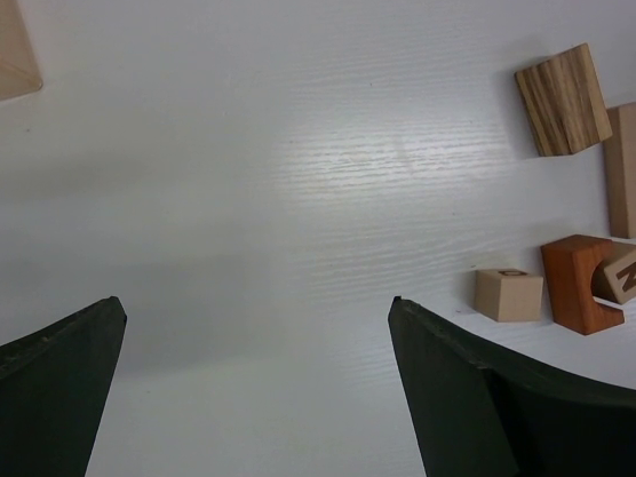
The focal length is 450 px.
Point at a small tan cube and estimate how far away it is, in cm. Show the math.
Location: (507, 292)
Edge pixels: (509, 269), (509, 322)
Apparent size = 322 − 269 = 53 px
True size ≈ 3.4 cm
Depth = focal length × true size ÷ apparent size = 450 × 3.4 ÷ 53 = 28.9 cm
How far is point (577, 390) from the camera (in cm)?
7.1
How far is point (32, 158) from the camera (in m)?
0.269
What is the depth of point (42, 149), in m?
0.269
